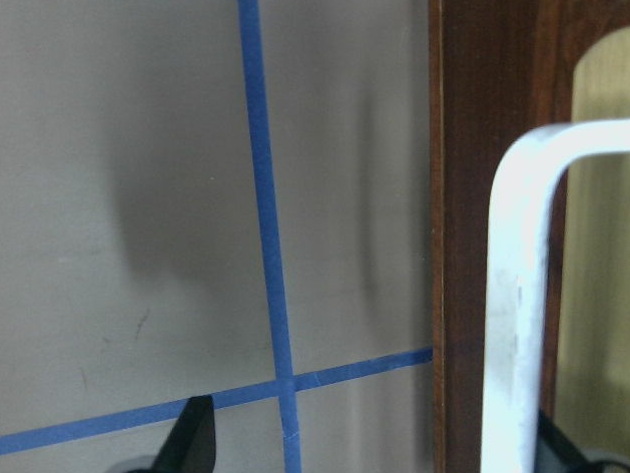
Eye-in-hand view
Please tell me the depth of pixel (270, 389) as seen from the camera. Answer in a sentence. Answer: I'd say 26.2 centimetres.
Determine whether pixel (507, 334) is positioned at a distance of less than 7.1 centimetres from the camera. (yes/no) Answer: no
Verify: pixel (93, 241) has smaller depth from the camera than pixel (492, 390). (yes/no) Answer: no
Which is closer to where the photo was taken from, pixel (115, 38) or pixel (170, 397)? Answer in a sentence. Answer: Pixel (115, 38) is the nearer one.
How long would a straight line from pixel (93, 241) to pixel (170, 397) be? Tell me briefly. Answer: approx 9.1 centimetres
